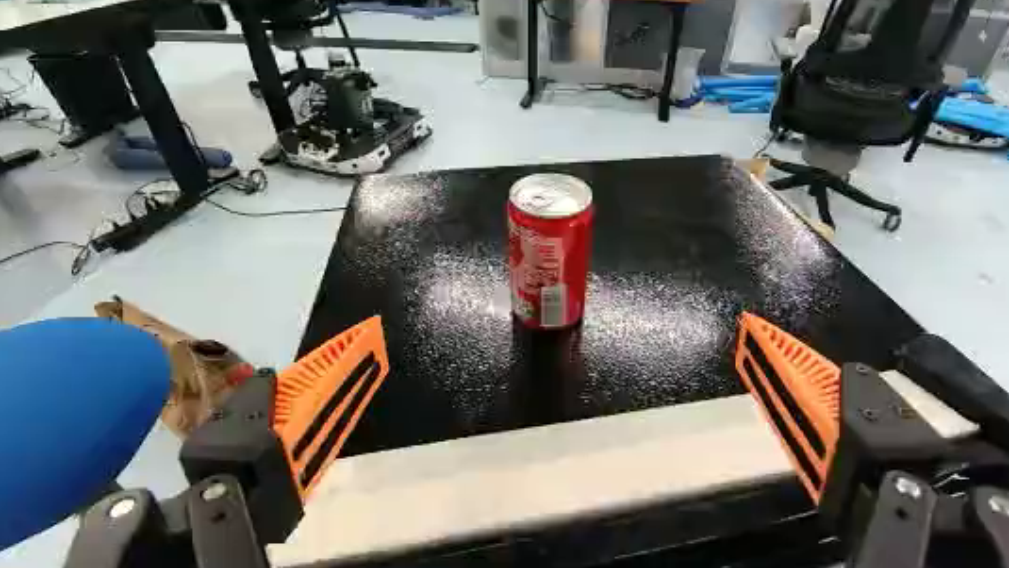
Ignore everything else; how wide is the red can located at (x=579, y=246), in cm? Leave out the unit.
5.6
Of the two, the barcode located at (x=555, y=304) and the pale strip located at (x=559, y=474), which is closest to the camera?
pale strip
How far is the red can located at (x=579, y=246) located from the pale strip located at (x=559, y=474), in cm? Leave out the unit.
13.5
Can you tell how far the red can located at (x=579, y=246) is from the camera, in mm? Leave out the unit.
299
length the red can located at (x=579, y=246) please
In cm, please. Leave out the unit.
11.3
